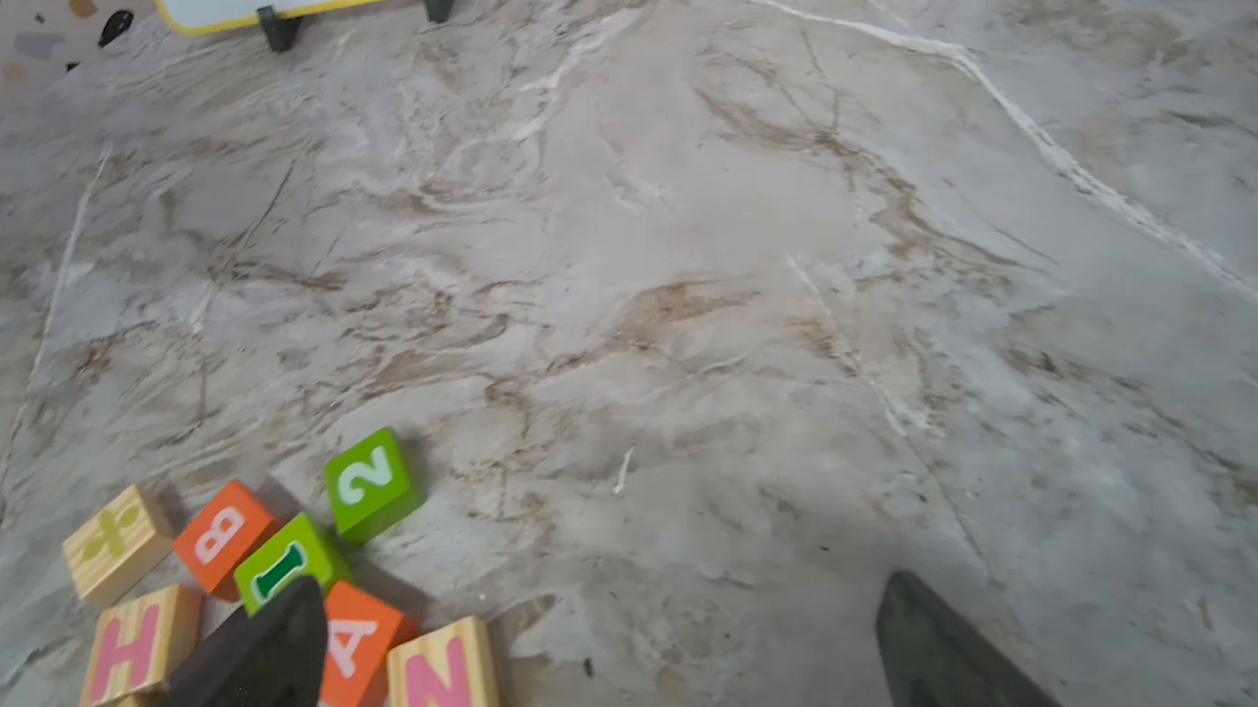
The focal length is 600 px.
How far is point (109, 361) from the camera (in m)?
0.311
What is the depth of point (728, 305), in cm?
26.6
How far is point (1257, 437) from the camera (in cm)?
19.8
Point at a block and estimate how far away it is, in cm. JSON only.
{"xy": [442, 683], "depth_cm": 18.4}
